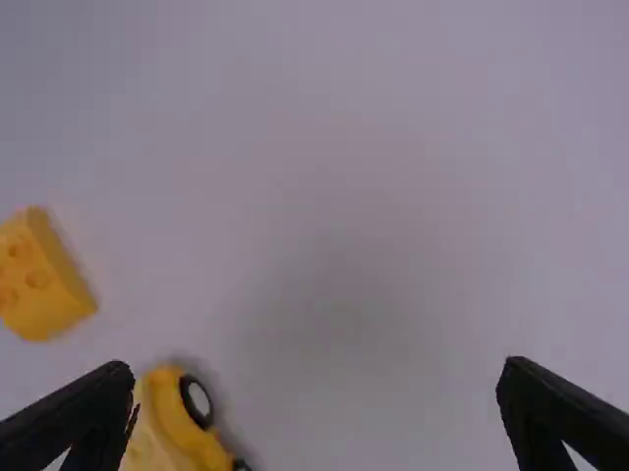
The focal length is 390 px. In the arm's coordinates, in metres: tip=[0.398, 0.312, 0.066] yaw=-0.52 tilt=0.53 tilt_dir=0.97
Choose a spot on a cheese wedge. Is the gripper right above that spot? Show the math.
Cheese wedge: pixel (40, 279)
Spot straight below the gripper: (309, 323)
Error right in the picture ≈ -0.125 m
Error up in the picture ≈ 0.024 m
Picture right, in the arm's axes = (cos(yaw), sin(yaw)) = (cos(-0.52), sin(-0.52)) = (0.868, -0.497)
Picture up, in the arm's axes = (-sin(yaw), cos(yaw)) = (0.497, 0.868)
Move = error right × picture right + error up × picture up = -0.125 × (0.868, -0.497) + 0.024 × (0.497, 0.868) = (-0.097, 0.083) m
Target = tip + move = (0.398, 0.312) + (-0.097, 0.083) = (0.301, 0.395) m
Distance to move = √((-0.097)² + 0.083²) = 0.128 m
Lined up (within 0.02 m)? 0.128 ≥ 0.02, so no
